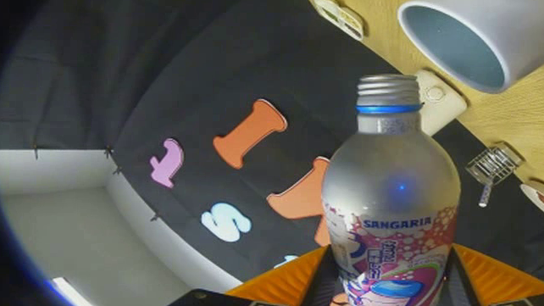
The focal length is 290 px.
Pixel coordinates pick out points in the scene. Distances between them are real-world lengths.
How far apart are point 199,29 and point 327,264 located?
1087 mm

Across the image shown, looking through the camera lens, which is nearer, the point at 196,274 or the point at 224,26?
the point at 224,26

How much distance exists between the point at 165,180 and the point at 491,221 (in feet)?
3.995

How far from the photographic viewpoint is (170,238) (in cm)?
159.0

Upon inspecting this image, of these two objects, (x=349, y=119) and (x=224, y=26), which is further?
(x=224, y=26)

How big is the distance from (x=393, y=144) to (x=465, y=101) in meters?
0.375

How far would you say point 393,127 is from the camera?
0.101 metres

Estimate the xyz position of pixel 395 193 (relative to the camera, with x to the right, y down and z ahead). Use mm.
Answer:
(42, 18, 94)

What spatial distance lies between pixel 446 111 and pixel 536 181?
0.288 meters

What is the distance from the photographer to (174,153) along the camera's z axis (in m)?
1.113

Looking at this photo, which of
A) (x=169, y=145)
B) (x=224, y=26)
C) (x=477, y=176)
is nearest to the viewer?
(x=477, y=176)

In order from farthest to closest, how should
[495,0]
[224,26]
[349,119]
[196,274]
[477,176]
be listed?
[196,274] → [224,26] → [349,119] → [477,176] → [495,0]

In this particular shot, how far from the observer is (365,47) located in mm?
717

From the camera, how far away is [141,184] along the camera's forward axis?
129.5cm

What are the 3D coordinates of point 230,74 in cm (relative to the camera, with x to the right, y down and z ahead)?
(-15.6, -32.2, 92.2)

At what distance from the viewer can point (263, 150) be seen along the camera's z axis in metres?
0.894

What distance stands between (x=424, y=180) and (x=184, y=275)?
6.470 ft

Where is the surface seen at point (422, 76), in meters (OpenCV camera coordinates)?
(0.223, -0.154, 0.389)

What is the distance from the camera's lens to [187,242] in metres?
1.226

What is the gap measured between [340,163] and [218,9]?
1.042m

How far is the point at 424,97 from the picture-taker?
15.01 inches

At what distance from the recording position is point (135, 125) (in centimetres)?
120.5

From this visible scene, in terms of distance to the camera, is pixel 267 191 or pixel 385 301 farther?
pixel 267 191
